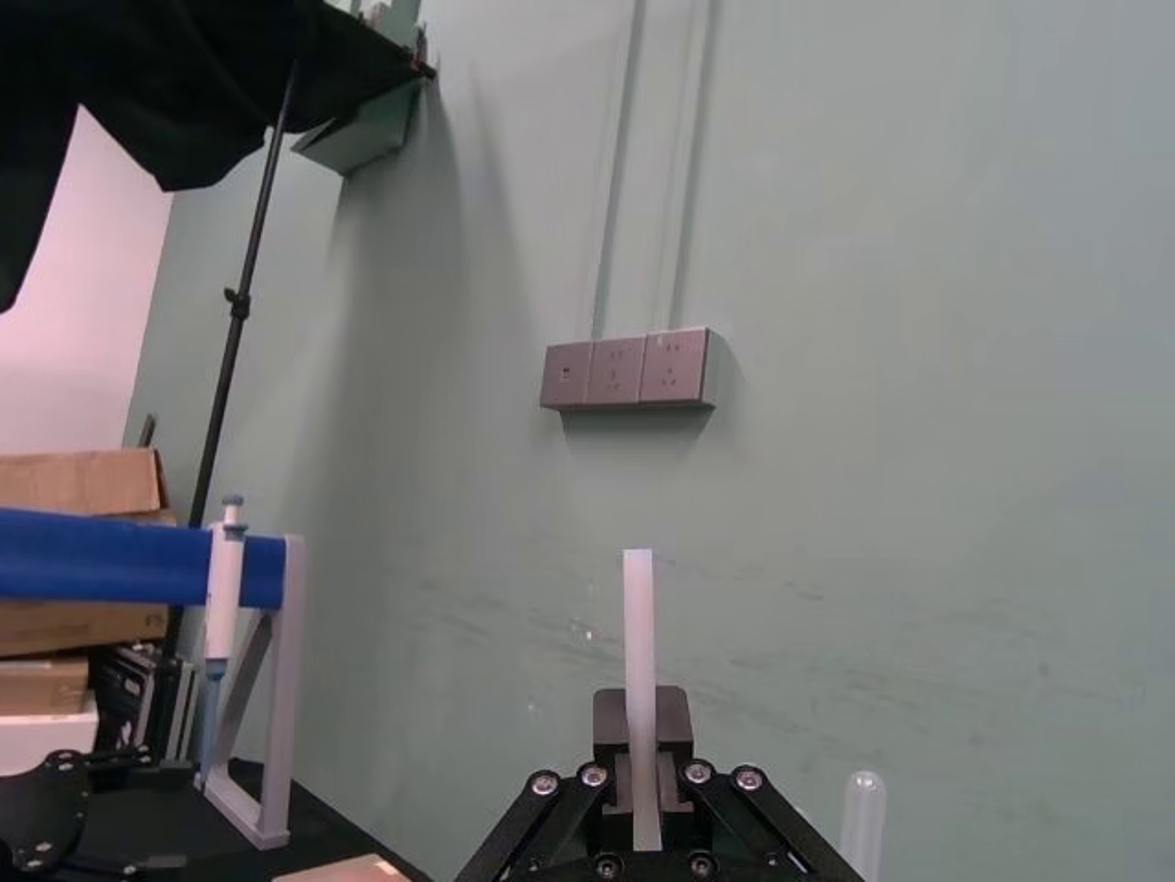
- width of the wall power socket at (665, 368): 0.089m
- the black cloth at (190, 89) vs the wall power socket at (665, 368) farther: the black cloth
